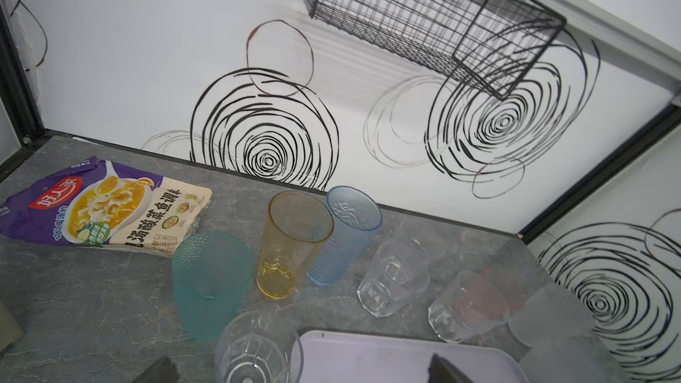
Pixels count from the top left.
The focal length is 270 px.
Is the teal tumbler seen at [212, 264] on the left or right of the gripper as seen in the photo? left
What advance is still needed to bring the fingertips level with the soup packet seen at [101, 204]? Roughly is fine. 29 cm
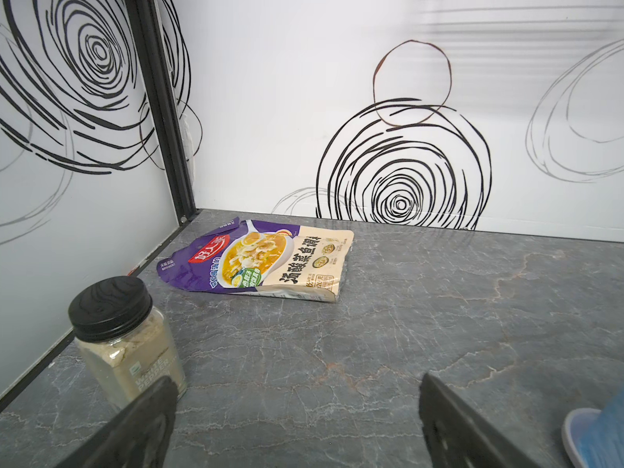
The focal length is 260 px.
Is the dark-lidded jar seen at [120, 327] on the left or right of the gripper as seen in the photo? left
What advance is still needed to bring the fingertips level with the dark-lidded jar seen at [120, 327]? Roughly is fine. 5 cm
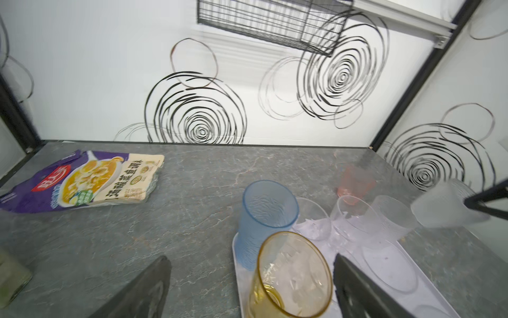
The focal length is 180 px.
Is the soup pouch seen at [92, 178] on the left or right of the gripper as seen in the photo? left
What advance is still needed to bring the fingertips level with the tall blue tumbler seen at [268, 198]? Roughly is fine. 17 cm
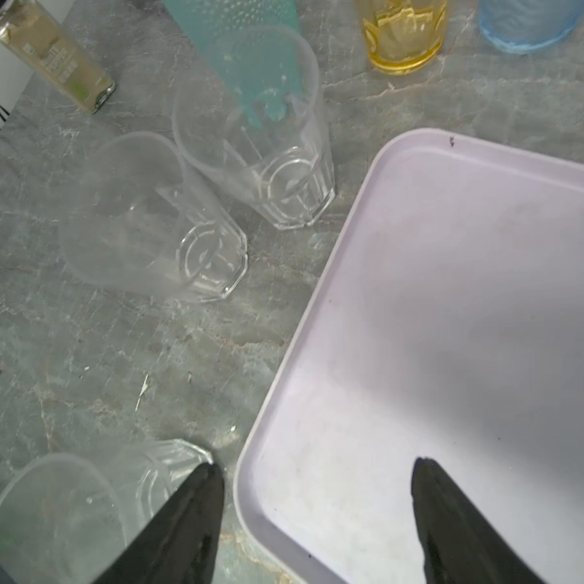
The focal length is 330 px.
Is the tall frosted blue tumbler seen at [522, 25] on the left or right of the gripper as seen in the photo? right
What advance is still needed to bring the fingertips level with the tall frosted blue tumbler seen at [522, 25]? Roughly is fine. 21 cm
